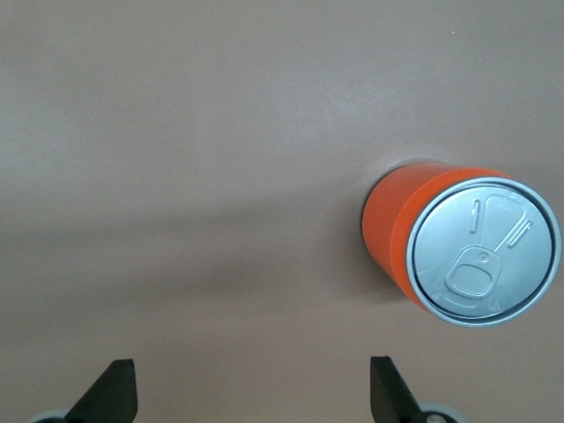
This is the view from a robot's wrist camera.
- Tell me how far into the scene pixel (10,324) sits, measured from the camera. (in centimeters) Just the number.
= 65.6
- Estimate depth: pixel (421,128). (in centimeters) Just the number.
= 60.1
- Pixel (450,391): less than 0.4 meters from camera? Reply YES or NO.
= NO.
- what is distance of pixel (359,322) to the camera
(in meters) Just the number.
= 0.650
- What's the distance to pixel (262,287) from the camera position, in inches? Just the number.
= 25.3
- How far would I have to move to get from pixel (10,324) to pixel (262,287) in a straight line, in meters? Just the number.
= 0.428
